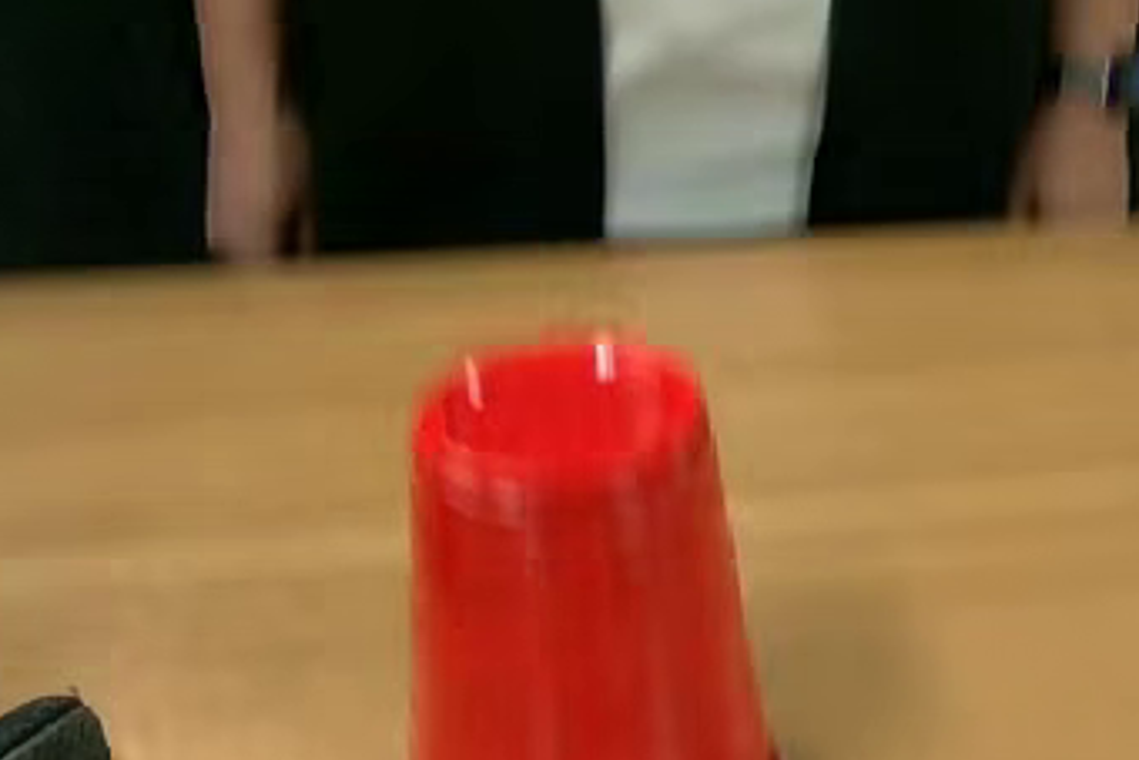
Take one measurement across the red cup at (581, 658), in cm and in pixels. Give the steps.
Real span ≈ 7.2 cm
Edge pixels: (412, 677), (745, 640)
Span in pixels = sqrt((745 - 412)^2 + (677 - 640)^2) = 335 px
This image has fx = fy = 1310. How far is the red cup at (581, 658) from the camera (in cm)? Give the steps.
Depth = focal length * real span / span in pixels = 1310 * 7.2 / 335 = 28.2 cm
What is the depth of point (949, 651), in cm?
37.3
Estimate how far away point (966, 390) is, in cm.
51.0
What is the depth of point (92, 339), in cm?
56.6
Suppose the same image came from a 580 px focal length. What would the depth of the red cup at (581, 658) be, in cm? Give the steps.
Depth = focal length * real span / span in pixels = 580 * 7.2 / 335 = 12.5 cm
